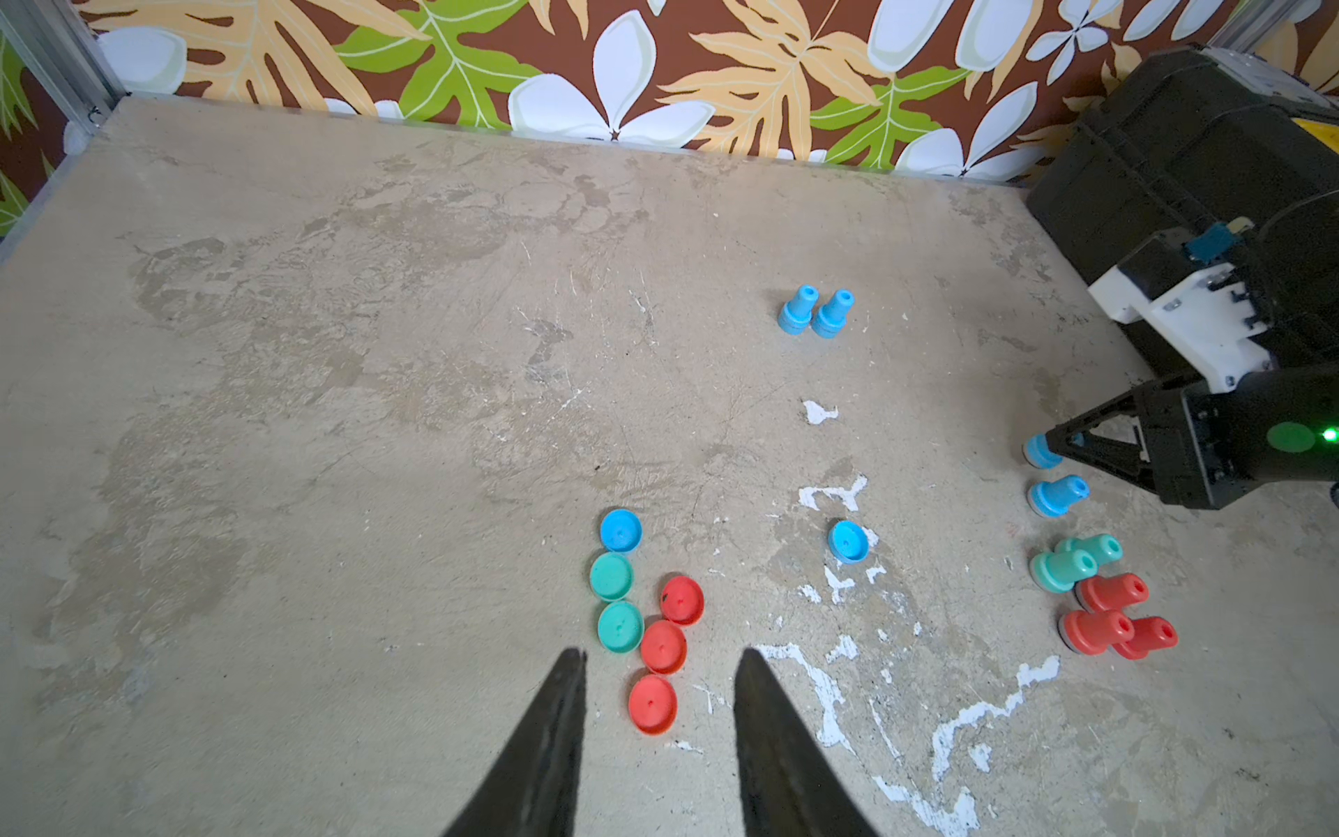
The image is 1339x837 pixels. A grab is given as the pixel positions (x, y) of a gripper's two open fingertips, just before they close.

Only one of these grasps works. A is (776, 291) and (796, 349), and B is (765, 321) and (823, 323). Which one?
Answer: A

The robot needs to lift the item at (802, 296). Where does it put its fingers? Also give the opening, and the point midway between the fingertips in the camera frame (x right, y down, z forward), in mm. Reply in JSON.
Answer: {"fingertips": [[784, 295], [805, 345]], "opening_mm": 54, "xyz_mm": [116, -76, 417]}

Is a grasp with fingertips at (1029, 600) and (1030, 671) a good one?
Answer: No

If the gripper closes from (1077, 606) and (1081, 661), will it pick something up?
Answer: Yes

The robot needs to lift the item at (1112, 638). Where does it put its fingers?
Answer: [[1074, 665], [1084, 601]]

